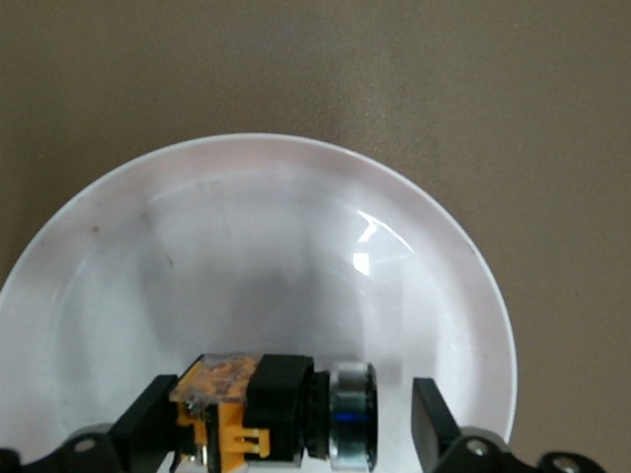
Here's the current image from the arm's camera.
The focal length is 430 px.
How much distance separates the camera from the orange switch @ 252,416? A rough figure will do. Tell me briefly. Around 5 in.
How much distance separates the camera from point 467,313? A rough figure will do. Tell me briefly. Around 6 in.
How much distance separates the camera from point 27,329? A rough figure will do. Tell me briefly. Around 6 in.
